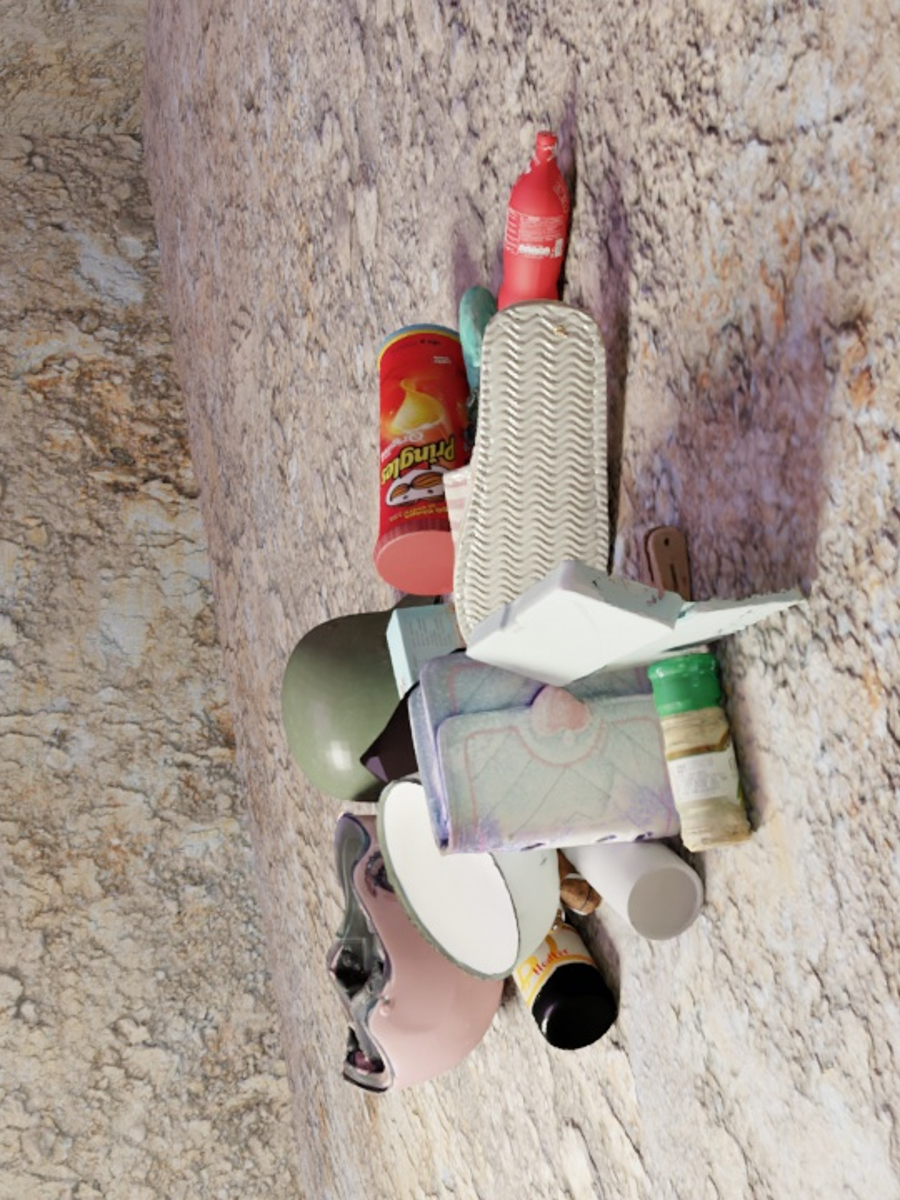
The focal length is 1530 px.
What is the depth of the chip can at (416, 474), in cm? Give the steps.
Opposite edges: (428, 324), (421, 596)
Real span parallel to the image plane ≈ 21.6 cm
Span in pixels = √((428 - 421)² + (596 - 324)²) = 272 px
Distance from the camera = focal length · real span / span in pixels = 1530 · 21.6 / 272 = 121.5 cm
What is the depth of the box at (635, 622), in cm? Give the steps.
Opposite edges: (496, 667), (791, 590)
Real span parallel to the image plane ≈ 16.9 cm
Span in pixels = √((791 - 496)² + (667 - 590)²) = 305 px
Distance from the camera = focal length · real span / span in pixels = 1530 · 16.9 / 305 = 84.8 cm
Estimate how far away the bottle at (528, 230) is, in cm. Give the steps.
Opposite edges: (549, 130), (527, 302)
Real span parallel to the image plane ≈ 11.8 cm
Span in pixels = √((549 - 527)² + (302 - 130)²) = 173 px
Distance from the camera = focal length · real span / span in pixels = 1530 · 11.8 / 173 = 104.4 cm
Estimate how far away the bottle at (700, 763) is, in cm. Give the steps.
Opposite edges: (679, 653), (720, 847)
Real span parallel to the image plane ≈ 11.3 cm
Span in pixels = √((720 - 679)² + (847 - 653)²) = 198 px
Distance from the camera = focal length · real span / span in pixels = 1530 · 11.3 / 198 = 87.3 cm
